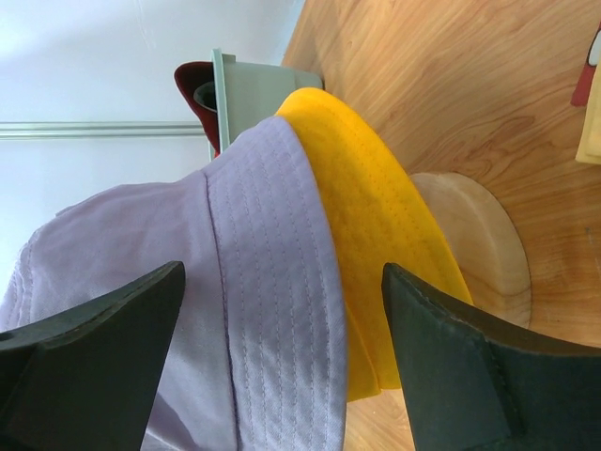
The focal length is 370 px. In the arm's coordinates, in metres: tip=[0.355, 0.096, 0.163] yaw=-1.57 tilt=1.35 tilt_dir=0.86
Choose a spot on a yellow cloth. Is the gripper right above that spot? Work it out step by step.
Yellow cloth: pixel (380, 220)
Where the gripper would land: (282, 271)
Error right in the image: about 0.005 m
Error up in the image: about 0.019 m
Image right, in the arm's axes = (cos(yaw), sin(yaw)) = (cos(-1.57), sin(-1.57)) = (0.001, -1.000)
Image up, in the arm's axes = (-sin(yaw), cos(yaw)) = (1.000, 0.001)
Move = error right * image right + error up * image up = 0.005 * (0.001, -1.000) + 0.019 * (1.000, 0.001) = (0.019, -0.005) m
Goal = tip + move = (0.355, 0.096) + (0.019, -0.005) = (0.374, 0.091) m
Length of the move = sqrt(0.019^2 + (-0.005)^2) = 0.01965 m
Lined up (within 0.02 m)? 0.01965 < 0.02, so yes
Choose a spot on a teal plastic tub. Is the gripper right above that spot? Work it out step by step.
Teal plastic tub: pixel (251, 91)
Where the gripper would land: (282, 271)
Error right in the image: about -0.325 m
Error up in the image: about 0.124 m
Image right, in the arm's axes = (cos(yaw), sin(yaw)) = (cos(-1.57), sin(-1.57)) = (0.001, -1.000)
Image up, in the arm's axes = (-sin(yaw), cos(yaw)) = (1.000, 0.001)
Move = error right * image right + error up * image up = -0.325 * (0.001, -1.000) + 0.124 * (1.000, 0.001) = (0.124, 0.325) m
Goal = tip + move = (0.355, 0.096) + (0.124, 0.325) = (0.479, 0.421) m
Length of the move = sqrt(0.124^2 + 0.325^2) = 0.348 m
Lined up (within 0.02 m)? 0.348 >= 0.02, so no
